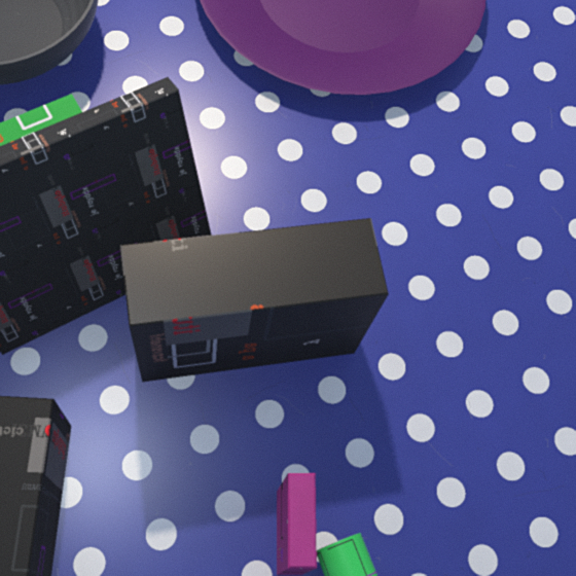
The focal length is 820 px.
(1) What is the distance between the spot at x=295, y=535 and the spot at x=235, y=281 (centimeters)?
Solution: 12 centimetres
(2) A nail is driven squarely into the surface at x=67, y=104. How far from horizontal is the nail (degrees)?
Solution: 90 deg
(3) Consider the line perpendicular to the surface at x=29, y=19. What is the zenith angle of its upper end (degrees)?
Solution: 0 deg
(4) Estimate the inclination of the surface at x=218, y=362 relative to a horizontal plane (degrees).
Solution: 90 deg
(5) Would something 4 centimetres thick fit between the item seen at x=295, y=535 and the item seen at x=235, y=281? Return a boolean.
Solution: True
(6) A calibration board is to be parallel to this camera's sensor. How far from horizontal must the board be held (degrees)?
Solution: 23 deg
